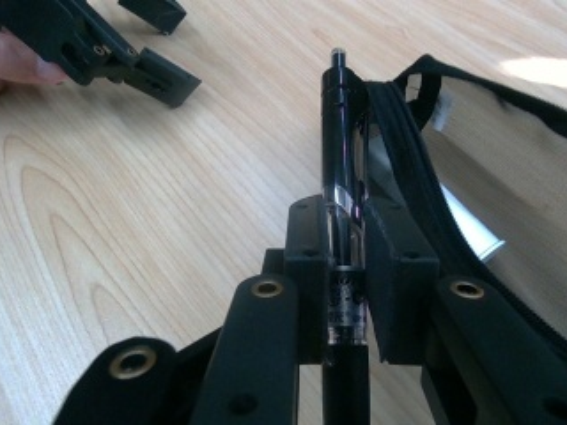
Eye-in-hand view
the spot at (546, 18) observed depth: 33 centimeters
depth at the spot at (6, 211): 21 centimeters
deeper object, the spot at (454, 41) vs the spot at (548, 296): The spot at (454, 41)
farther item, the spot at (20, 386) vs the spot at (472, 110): The spot at (472, 110)
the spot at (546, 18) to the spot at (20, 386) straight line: 46 centimeters
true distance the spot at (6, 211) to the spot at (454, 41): 33 centimeters
